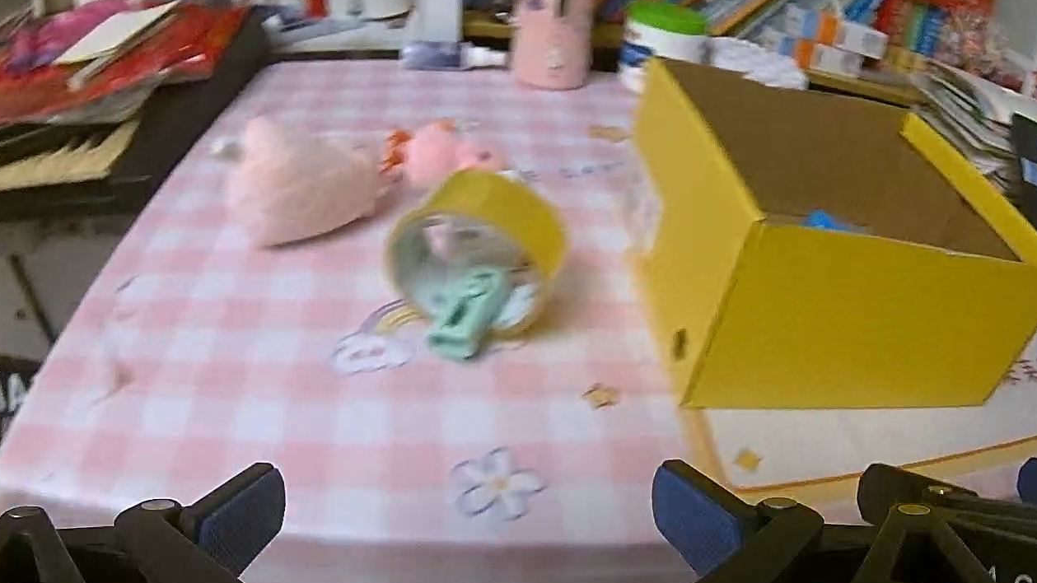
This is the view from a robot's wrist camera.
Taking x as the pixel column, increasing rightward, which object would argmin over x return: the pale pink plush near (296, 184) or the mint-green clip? the pale pink plush
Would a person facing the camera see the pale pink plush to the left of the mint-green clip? no
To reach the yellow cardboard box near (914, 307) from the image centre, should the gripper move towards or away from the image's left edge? away from
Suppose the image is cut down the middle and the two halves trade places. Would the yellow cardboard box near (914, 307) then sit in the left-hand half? yes
